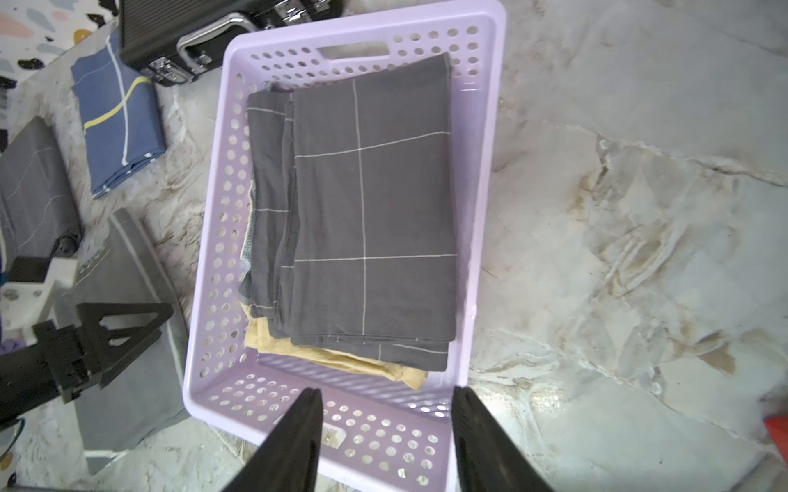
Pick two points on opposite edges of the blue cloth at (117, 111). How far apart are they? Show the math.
True size ≈ 20.9 cm
Opposite edges: (105, 47), (130, 175)
Apparent size = √((130 - 105)² + (175 - 47)²) = 130 px
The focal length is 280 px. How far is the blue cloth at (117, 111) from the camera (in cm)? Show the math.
Depth = focal length × true size / apparent size = 280 × 20.9 / 130 = 45.0 cm
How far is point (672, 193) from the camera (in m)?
0.219
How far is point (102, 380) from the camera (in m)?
0.292
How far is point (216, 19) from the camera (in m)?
0.310
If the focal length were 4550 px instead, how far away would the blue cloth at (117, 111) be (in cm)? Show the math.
Depth = focal length × true size / apparent size = 4550 × 20.9 / 130 = 731.5 cm
